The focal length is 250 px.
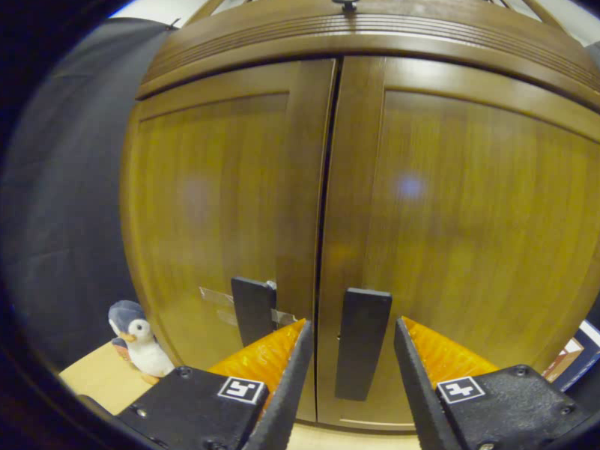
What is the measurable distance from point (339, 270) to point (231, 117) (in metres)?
0.157

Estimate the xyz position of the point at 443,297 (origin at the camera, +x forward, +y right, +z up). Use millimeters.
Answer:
(144, 102, -61)

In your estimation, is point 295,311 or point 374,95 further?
point 295,311

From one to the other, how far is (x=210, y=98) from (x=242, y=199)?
0.353ft

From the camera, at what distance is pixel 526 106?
92 millimetres

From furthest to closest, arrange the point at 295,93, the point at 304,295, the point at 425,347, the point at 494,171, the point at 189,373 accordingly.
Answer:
the point at 304,295, the point at 295,93, the point at 494,171, the point at 425,347, the point at 189,373

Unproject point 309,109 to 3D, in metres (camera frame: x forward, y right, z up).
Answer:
(0.147, 0.003, 0.089)

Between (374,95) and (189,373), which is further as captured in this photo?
(374,95)

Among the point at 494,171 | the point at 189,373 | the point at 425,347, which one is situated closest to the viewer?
the point at 189,373

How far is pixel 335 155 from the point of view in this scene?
14.8 centimetres

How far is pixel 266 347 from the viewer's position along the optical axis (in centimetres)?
11.3

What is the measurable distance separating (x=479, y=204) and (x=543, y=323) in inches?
6.22

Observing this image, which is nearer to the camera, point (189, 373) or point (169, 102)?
point (189, 373)

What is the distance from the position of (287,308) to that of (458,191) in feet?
0.536

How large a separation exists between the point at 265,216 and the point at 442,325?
0.168m

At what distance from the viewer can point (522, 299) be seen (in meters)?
0.121

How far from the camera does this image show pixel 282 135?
15.7cm

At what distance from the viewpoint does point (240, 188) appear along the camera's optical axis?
6.97 inches

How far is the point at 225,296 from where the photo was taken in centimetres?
20.9

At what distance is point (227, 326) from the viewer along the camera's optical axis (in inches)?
8.71

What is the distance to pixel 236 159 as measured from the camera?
0.173 m

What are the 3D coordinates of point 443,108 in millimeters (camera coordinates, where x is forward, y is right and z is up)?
(117, 88, 88)

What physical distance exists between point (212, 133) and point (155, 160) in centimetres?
8.4
